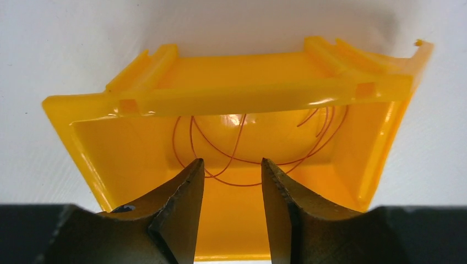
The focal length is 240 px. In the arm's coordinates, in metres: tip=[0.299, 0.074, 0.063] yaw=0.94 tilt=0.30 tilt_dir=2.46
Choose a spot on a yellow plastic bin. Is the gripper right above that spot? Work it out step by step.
Yellow plastic bin: at (304, 108)
Spot straight below the gripper: (234, 126)
Offset right in the image ≈ 0.027 m
Offset up in the image ≈ 0.054 m
Image right, in the arm's axes = (cos(yaw), sin(yaw)) = (cos(0.94), sin(0.94)) = (0.590, 0.808)
Image up, in the arm's axes = (-sin(yaw), cos(yaw)) = (-0.808, 0.590)
Move = offset right · image right + offset up · image up = 0.027 · (0.590, 0.808) + 0.054 · (-0.808, 0.590) = (-0.028, 0.054) m
Goal = tip + move = (0.299, 0.074) + (-0.028, 0.054) = (0.271, 0.128) m
Length of the move = √((-0.028)² + 0.054²) = 0.061 m
Lined up (within 0.02 m)? 0.061 ≥ 0.02, so no
